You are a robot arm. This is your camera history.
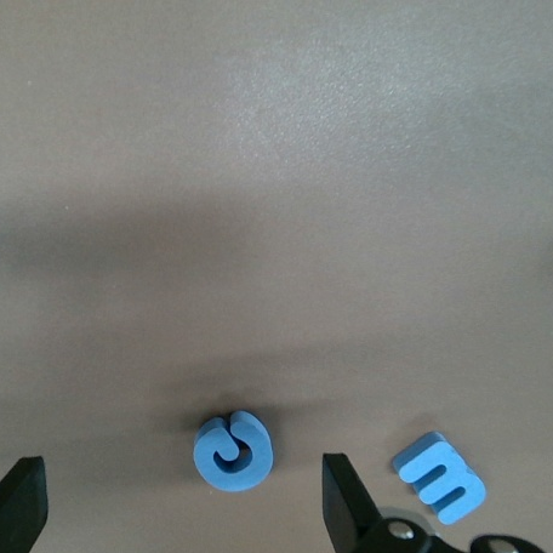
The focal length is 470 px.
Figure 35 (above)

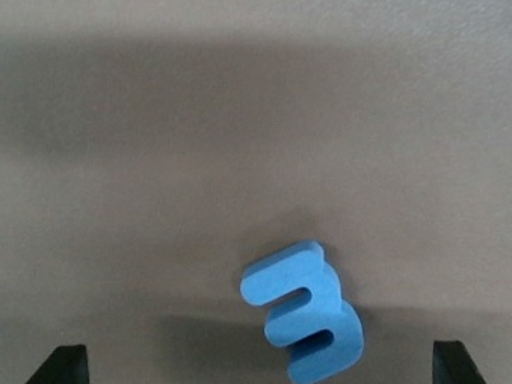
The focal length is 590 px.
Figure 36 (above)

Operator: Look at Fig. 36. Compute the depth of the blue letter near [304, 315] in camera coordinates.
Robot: 16 cm
